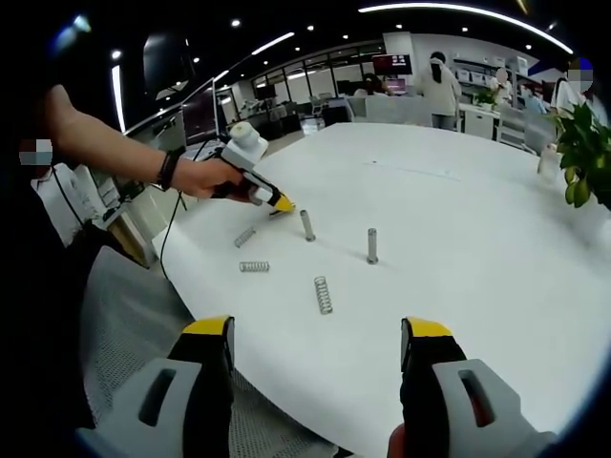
**Question:** Answer this for the image: the surface at 343,81 closer to the camera than the surface at 214,241? Answer yes or no.
**Answer:** No

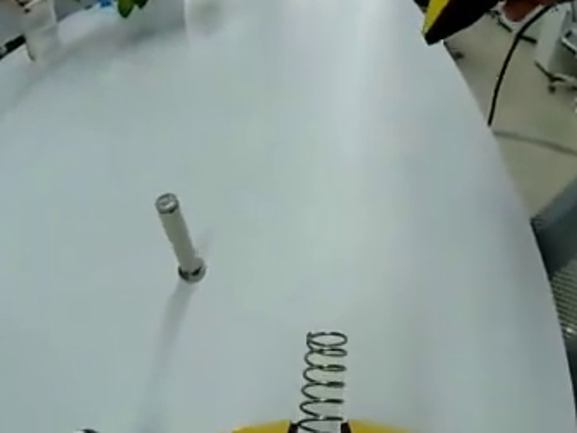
**Question:** Answer this for the image: the surface at 290,384 closer to the camera than the surface at 23,197? Answer yes or no.
**Answer:** Yes

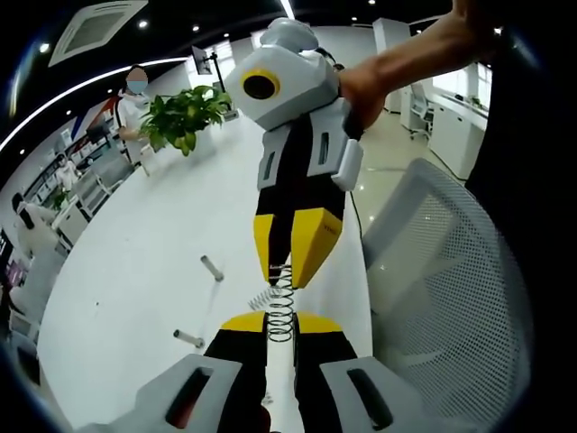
**Question:** Answer this for the image: the surface at 279,381 closer to the camera than the surface at 135,283? Answer yes or no.
**Answer:** Yes

